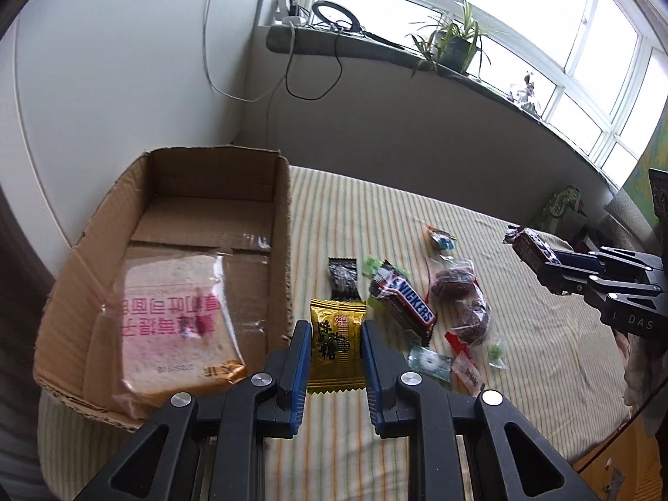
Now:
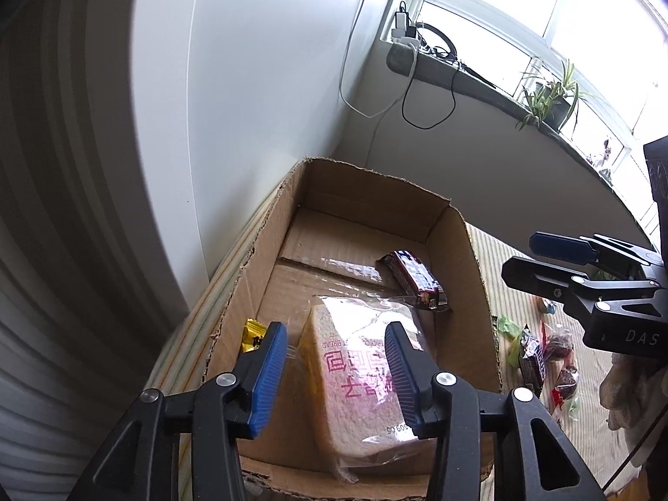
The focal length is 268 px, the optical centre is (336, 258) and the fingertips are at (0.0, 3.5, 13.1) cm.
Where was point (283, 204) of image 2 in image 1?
[122, 195]
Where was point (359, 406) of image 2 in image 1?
[151, 349]
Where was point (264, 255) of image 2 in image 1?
[102, 238]
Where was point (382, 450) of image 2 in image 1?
[167, 389]
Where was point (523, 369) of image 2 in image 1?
[393, 314]
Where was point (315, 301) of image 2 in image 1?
[131, 266]
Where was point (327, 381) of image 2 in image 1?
[126, 329]
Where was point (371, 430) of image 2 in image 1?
[158, 370]
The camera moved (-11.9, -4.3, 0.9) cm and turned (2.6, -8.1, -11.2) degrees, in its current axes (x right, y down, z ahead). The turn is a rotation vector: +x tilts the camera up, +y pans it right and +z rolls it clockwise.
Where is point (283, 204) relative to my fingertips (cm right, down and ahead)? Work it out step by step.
Same point in image 1: (122, 195)
Lens distortion: too large to triangulate
Depth ≈ 21.3 cm
Right of the camera ≈ -4.3 cm
Down from the camera ≈ -4.5 cm
From the fingertips = (right, down, depth) - fingertips = (-4.3, -4.5, 21.3) - (0.0, 3.5, 13.1) = (-4.3, -8.0, 8.2) cm
Between the fingers? no
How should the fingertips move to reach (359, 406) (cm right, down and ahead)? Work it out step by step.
Same point in image 1: (151, 349)
Lens distortion: too large to triangulate
Depth ≈ 12.9 cm
Right of the camera ≈ 1.2 cm
Down from the camera ≈ 8.0 cm
From the fingertips = (right, down, depth) - fingertips = (1.2, 8.0, 12.9) - (0.0, 3.5, 13.1) = (1.2, 4.5, -0.2) cm
Between the fingers? no
